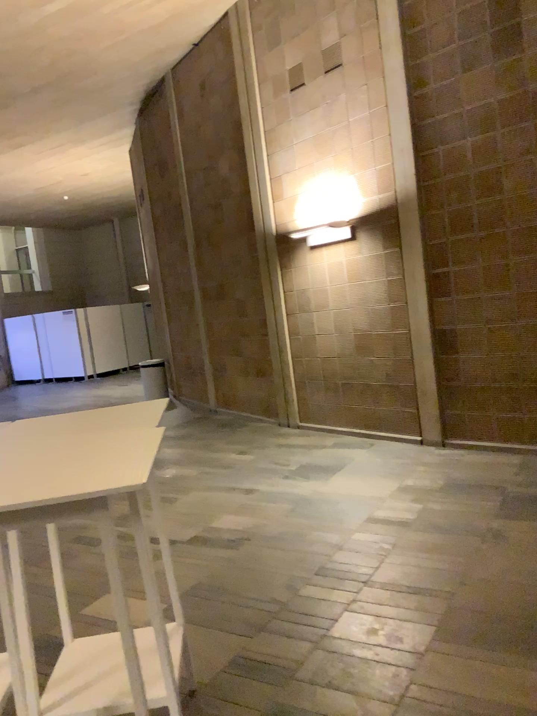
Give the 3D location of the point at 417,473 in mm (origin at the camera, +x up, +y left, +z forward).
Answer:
(-968, -1181, 4688)

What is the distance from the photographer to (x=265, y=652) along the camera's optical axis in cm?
258

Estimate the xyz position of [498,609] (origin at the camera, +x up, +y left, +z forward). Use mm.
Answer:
(-1174, -1043, 2684)

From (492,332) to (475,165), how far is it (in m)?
1.38

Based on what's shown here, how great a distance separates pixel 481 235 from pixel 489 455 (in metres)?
1.83

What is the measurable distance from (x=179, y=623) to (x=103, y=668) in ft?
0.96

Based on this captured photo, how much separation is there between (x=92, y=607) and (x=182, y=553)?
3.03 feet

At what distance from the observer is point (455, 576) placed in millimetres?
3016

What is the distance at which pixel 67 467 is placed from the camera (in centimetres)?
142

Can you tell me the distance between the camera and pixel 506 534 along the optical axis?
343 centimetres

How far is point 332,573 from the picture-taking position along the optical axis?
3211mm

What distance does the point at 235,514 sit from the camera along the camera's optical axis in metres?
4.27

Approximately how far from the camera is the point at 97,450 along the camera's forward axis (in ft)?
5.06

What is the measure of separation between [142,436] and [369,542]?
230 cm

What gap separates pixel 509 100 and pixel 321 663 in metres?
4.18

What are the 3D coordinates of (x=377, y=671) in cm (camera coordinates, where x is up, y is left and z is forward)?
(-127, -44, 235)

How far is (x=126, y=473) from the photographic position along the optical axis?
4.31ft

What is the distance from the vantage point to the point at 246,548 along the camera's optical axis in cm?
367
